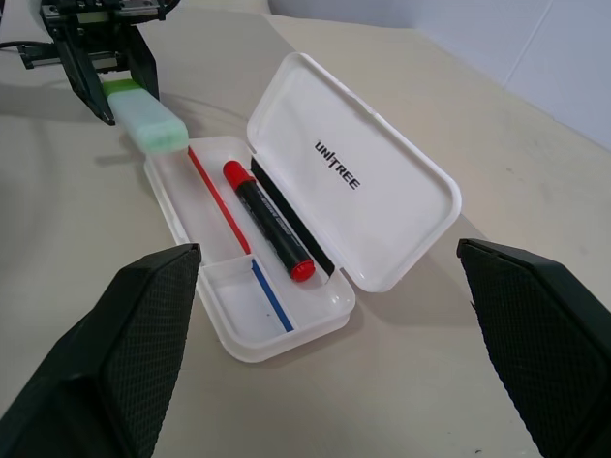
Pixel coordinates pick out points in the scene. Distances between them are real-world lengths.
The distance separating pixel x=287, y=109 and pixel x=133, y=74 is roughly twelve centimetres.
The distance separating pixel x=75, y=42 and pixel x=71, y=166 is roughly nine centimetres.
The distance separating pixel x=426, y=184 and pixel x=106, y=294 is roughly twenty centimetres.
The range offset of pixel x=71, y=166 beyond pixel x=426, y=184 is five centimetres.
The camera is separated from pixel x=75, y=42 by twenty-five centimetres.
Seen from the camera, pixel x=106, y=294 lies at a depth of seven centimetres.
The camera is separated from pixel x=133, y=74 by twenty-eight centimetres.
